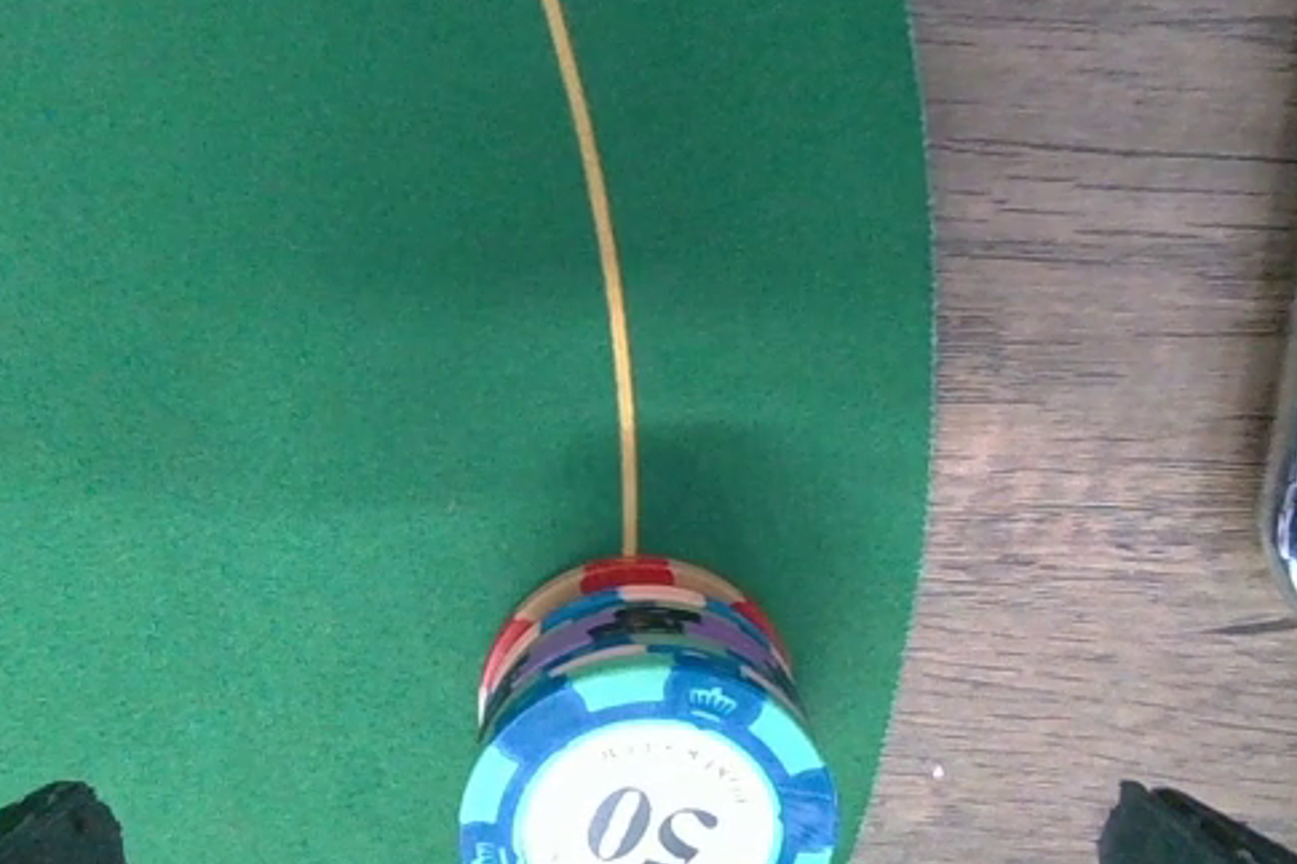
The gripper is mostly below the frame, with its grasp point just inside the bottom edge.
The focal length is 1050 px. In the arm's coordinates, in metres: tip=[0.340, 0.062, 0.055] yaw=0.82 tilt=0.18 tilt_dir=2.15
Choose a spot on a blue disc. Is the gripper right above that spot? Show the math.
Blue disc: pixel (651, 801)
Going straight down, the gripper lands at: (608, 778)
Offset right in the picture ≈ 0.005 m
Offset up in the picture ≈ -0.002 m
Picture right, in the arm's axes = (cos(yaw), sin(yaw)) = (cos(0.82), sin(0.82)) = (0.682, 0.731)
Picture up, in the arm's axes = (-sin(yaw), cos(yaw)) = (-0.731, 0.682)
Move = offset right × picture right + offset up × picture up = 0.005 × (0.682, 0.731) + (-0.002) × (-0.731, 0.682) = (0.005, 0.002) m
New position = tip + move = (0.340, 0.062) + (0.005, 0.002) = (0.345, 0.064) m
Length of the move = √(0.005² + 0.002²) = 0.005 m
Lined up (within 0.02 m)? 0.005 < 0.02, so yes
